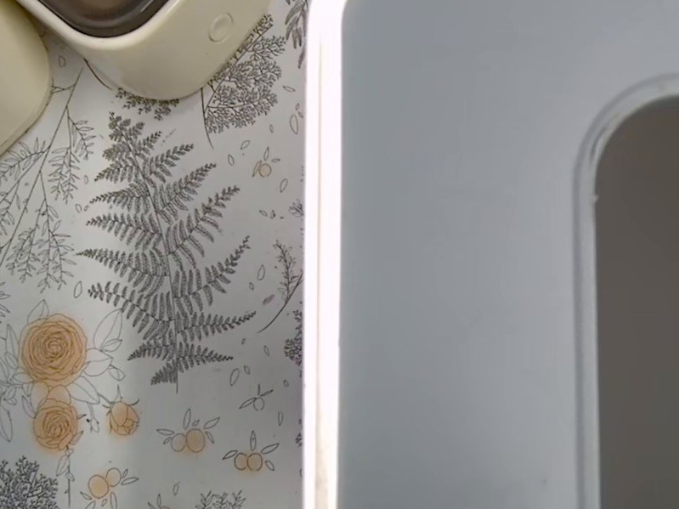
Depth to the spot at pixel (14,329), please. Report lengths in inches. 15.0 in
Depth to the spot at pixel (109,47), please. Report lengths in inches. 12.5 in
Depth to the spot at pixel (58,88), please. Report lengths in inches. 15.7 in
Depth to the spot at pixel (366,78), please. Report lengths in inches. 3.6 in
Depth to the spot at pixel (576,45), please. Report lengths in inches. 3.4 in
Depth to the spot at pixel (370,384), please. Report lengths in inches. 3.4 in
